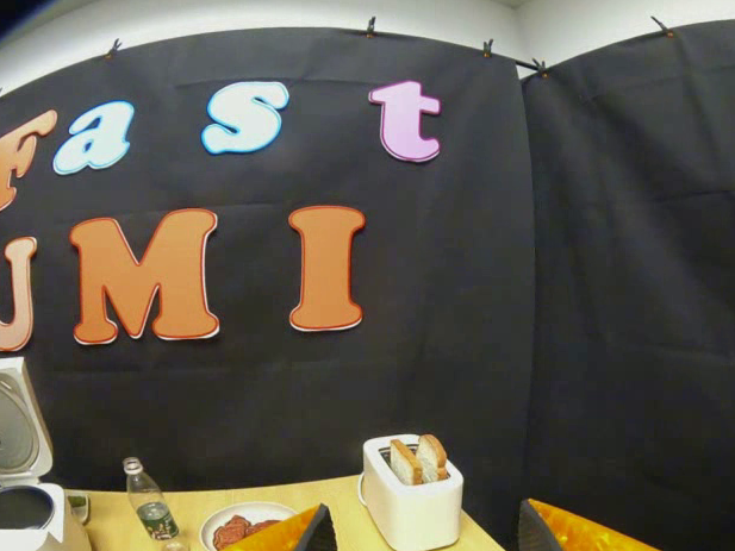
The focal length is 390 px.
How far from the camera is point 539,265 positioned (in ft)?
3.118

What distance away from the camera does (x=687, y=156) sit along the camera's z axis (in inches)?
22.64

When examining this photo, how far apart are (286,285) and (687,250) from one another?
0.837 meters

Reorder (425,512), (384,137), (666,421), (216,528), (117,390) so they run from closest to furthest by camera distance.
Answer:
(425,512) < (216,528) < (666,421) < (117,390) < (384,137)

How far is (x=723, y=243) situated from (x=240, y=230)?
97.2 centimetres

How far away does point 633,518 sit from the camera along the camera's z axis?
20.76 inches

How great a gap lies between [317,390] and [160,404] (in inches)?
14.21

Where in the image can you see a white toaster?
(412,494)

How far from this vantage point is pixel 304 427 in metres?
0.785

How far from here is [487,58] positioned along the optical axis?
0.969 m

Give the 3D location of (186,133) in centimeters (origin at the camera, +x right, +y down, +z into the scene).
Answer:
(-41.1, -37.6, 74.2)

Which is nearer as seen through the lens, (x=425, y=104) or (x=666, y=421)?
(x=666, y=421)

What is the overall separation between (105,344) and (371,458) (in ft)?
2.032

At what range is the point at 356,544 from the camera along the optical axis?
0.463 metres

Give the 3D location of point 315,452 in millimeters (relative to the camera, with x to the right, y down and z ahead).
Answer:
(-132, 451, 788)

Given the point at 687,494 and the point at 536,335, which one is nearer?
the point at 687,494

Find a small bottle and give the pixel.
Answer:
(154, 512)

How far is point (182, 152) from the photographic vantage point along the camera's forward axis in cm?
73.9

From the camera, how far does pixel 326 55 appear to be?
83.5 cm
